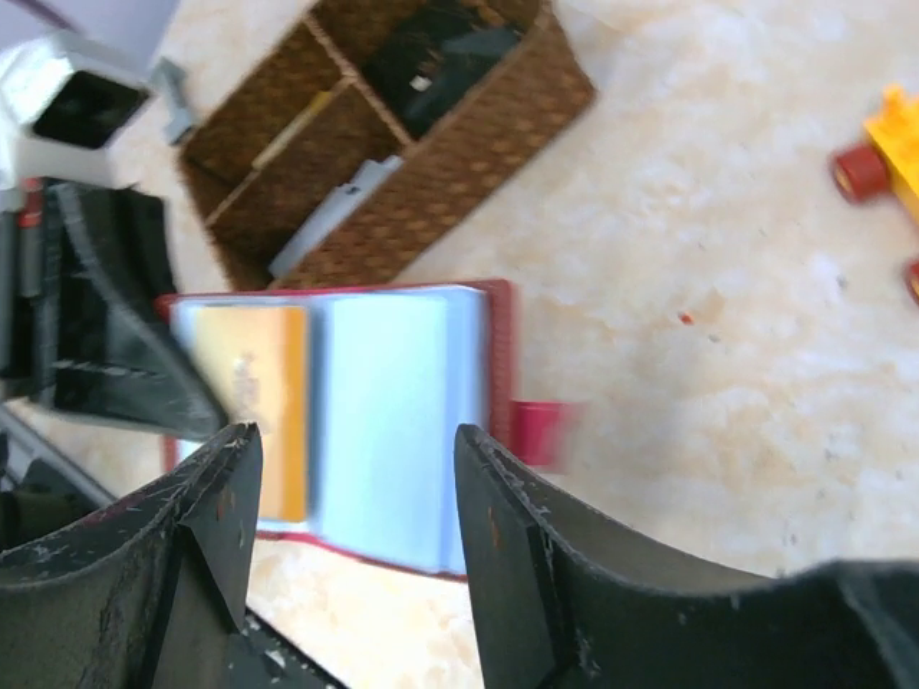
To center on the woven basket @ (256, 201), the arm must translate left.
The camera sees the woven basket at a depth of 17.9 inches.
